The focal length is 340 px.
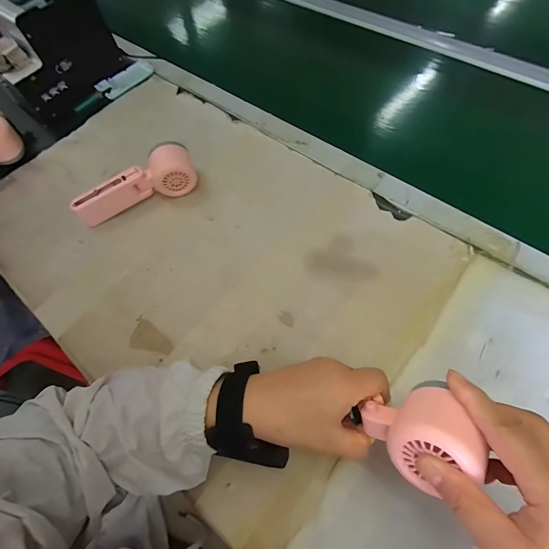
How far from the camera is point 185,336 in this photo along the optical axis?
0.387 metres

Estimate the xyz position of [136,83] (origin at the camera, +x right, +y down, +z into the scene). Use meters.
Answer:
(-0.262, -0.363, 0.641)

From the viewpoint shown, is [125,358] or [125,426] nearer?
[125,426]

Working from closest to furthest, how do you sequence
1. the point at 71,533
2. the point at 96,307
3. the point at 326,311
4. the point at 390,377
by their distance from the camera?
1. the point at 71,533
2. the point at 390,377
3. the point at 326,311
4. the point at 96,307

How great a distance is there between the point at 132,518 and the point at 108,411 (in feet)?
0.887

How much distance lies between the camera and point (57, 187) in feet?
1.643

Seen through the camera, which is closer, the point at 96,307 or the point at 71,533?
the point at 71,533

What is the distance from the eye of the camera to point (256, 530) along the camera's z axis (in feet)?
0.974

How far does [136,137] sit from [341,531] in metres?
0.666

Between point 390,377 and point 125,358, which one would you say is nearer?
point 390,377

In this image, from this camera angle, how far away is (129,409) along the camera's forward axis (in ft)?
0.902

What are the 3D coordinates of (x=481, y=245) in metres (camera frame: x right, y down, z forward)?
(0.251, -0.035, 0.409)

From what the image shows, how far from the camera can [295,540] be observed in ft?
0.950

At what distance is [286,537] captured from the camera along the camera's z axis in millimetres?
291

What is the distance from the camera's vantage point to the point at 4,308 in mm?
579

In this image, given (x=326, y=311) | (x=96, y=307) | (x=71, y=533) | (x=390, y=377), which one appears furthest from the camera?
(x=96, y=307)

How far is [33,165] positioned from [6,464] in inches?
21.75

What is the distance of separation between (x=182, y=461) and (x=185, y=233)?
0.884 feet

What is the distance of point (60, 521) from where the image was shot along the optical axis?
0.235m

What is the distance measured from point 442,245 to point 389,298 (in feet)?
0.335

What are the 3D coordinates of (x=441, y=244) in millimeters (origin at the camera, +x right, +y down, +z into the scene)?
(204, -37, 412)

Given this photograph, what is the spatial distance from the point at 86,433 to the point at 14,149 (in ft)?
2.023

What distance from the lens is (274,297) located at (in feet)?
1.290
